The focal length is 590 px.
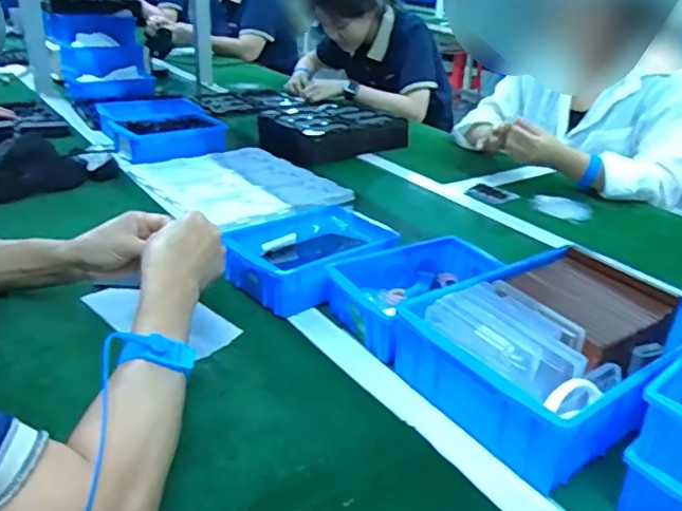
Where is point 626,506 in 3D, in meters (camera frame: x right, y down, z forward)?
(0.220, 0.194, 0.443)

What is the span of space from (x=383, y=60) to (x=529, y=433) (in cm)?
153.1

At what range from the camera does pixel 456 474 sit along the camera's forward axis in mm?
493

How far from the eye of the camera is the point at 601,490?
0.540 metres

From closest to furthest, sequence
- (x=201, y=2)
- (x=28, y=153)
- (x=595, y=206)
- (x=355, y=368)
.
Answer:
(x=355, y=368)
(x=28, y=153)
(x=595, y=206)
(x=201, y=2)

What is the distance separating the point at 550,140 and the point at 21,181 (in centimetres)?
92.2

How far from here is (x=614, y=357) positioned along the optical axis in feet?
1.887

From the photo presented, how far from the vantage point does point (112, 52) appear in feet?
5.626

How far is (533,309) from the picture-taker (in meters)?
0.573

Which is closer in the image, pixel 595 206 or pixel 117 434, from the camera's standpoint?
pixel 117 434

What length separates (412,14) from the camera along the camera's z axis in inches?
65.96

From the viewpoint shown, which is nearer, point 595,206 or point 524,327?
point 524,327

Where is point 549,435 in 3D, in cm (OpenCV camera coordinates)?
(16.3, 14.1, 45.1)

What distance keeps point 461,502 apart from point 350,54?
5.335 ft

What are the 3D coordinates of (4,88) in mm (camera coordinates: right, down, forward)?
(-1005, -502, 1806)

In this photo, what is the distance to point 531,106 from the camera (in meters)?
1.400

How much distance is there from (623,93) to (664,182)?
227mm

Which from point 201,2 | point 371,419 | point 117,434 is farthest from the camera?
point 201,2

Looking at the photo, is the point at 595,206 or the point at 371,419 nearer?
the point at 371,419

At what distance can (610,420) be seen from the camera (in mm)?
479

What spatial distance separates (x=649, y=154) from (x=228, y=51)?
1.785 meters

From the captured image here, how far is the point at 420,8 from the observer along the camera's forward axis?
1.676 meters

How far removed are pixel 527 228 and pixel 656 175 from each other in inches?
12.73
